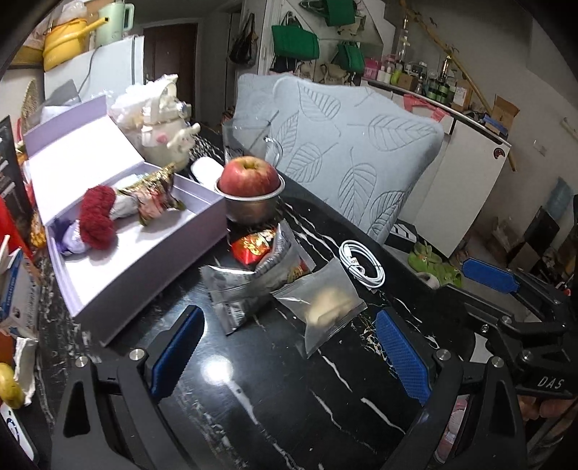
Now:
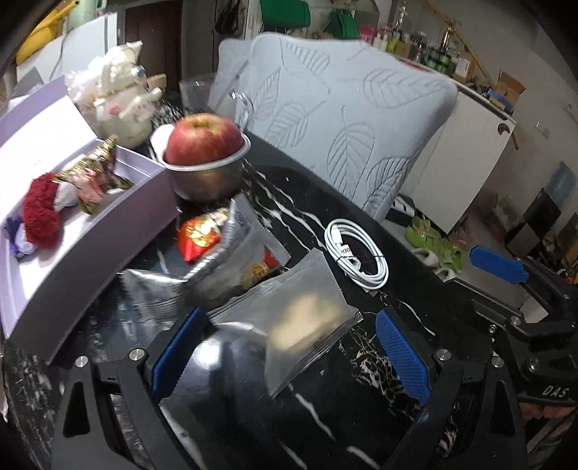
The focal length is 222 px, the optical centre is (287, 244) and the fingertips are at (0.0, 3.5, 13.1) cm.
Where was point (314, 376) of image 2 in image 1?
[335, 344]
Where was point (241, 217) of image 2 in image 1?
[285, 235]
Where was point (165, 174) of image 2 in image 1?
[223, 201]
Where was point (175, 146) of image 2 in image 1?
[231, 181]
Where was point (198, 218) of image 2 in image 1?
[252, 235]
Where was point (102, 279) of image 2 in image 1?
[166, 278]
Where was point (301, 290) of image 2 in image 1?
[325, 285]
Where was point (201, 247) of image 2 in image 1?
[255, 255]
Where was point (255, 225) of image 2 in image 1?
[293, 242]
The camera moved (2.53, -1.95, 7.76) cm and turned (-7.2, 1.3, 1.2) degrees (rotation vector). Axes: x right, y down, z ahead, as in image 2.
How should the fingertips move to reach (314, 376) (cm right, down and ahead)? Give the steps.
In image 1: (335, 344)
Lens distortion: too large to triangulate
Estimated depth: about 13.3 cm
Right of the camera: about 1.9 cm
Down from the camera: about 9.0 cm
Offset = (right, down, depth) - fingertips = (1.9, 9.0, 13.3) - (0.0, 3.5, 13.1) = (1.9, 5.5, 0.2) cm
Would the fingertips close on that exact spot? no
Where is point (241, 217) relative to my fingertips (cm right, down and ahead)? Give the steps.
In image 1: (285, 235)
Lens distortion: small
With the camera's turn undone = (285, 235) rotated by (7.2, -1.3, -1.2) degrees = (279, 207)
Parallax in x = 279 - 241 = 38 px
Pixels from centre = 279 - 287 = -8 px
Depth = (focal length * move right - pixels from centre * move ahead) / parallax = (222 * 2.53 - (-8) * 7.76) / 38 = (561.66 - (-62.08)) / 38 = 623.74 / 38 = 16.4 cm
Right of the camera = (x - centre x) * depth / focal length = (241 - 287) * 16.4 / 222 = -3.4 cm
Down from the camera = (y - centre y) * depth / focal length = (217 - 244) * 16.4 / 222 = -2.0 cm
Offset = (right, down, depth) - fingertips = (-3.4, -2.0, 16.4) - (0.0, 3.5, 13.1) = (-3.4, -5.5, 3.3) cm
Would the fingertips close on that exact spot? no
